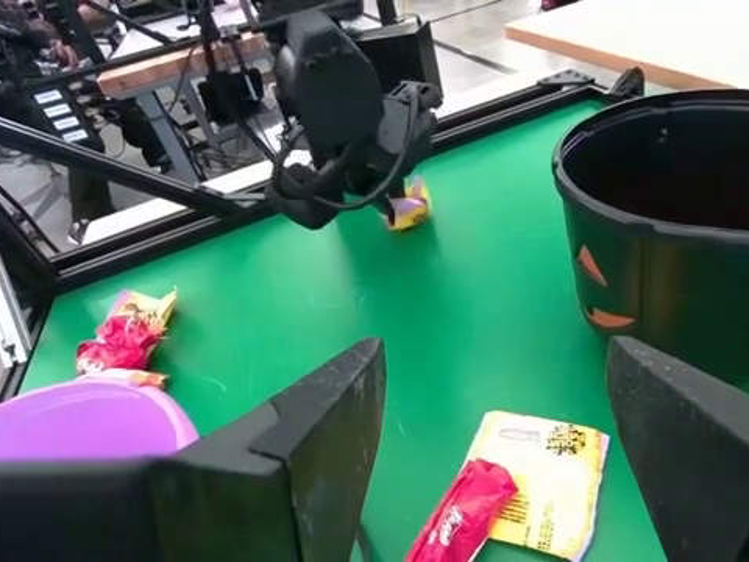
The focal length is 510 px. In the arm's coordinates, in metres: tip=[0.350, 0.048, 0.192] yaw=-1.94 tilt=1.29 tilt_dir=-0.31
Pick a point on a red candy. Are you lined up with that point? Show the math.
Red candy: at (453, 537)
Going straight down, the gripper lands: below the picture
Offset right in the picture ≈ -0.048 m
Offset up in the picture ≈ 0.048 m
Picture right, in the arm's axes = (cos(yaw), sin(yaw)) = (cos(-1.94), sin(-1.94)) = (-0.361, -0.933)
Picture up, in the arm's axes = (-sin(yaw), cos(yaw)) = (0.933, -0.361)
Move = offset right × picture right + offset up × picture up = -0.048 × (-0.361, -0.933) + 0.048 × (0.933, -0.361) = (0.062, 0.027) m
Goal = tip + move = (0.350, 0.048) + (0.062, 0.027) = (0.412, 0.075) m
Length of the move = √(0.062² + 0.027²) = 0.068 m
Lined up (within 0.02 m)? 0.068 ≥ 0.02, so no
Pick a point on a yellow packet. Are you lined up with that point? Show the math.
Yellow packet: at (550, 451)
Going straight down, the gripper lands: below the picture
Offset right in the picture ≈ 0.007 m
Offset up in the picture ≈ 0.099 m
Picture right, in the arm's axes = (cos(yaw), sin(yaw)) = (cos(-1.94), sin(-1.94)) = (-0.361, -0.933)
Picture up, in the arm's axes = (-sin(yaw), cos(yaw)) = (0.933, -0.361)
Move = offset right × picture right + offset up × picture up = 0.007 × (-0.361, -0.933) + 0.099 × (0.933, -0.361) = (0.090, -0.042) m
Goal = tip + move = (0.350, 0.048) + (0.090, -0.042) = (0.440, 0.006) m
Length of the move = √(0.090² + (-0.042)²) = 0.099 m
Lined up (within 0.02 m)? 0.099 ≥ 0.02, so no
